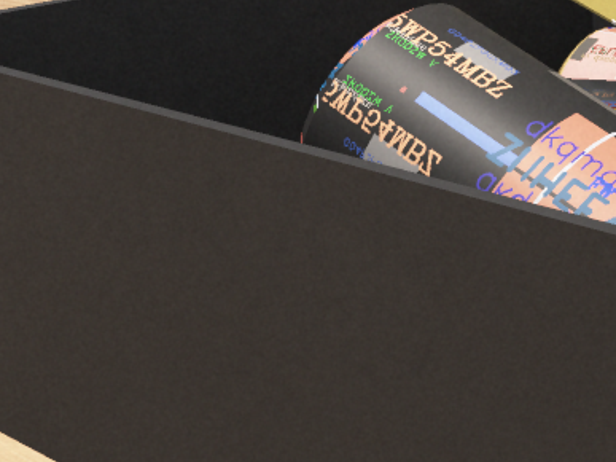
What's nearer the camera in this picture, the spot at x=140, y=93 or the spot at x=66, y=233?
The spot at x=66, y=233 is the nearer one.

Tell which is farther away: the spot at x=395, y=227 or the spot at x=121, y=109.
Looks like the spot at x=121, y=109.

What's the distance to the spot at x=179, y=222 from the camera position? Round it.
The depth is 44 cm.

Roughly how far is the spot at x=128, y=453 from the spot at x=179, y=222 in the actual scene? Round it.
The distance is about 8 cm.

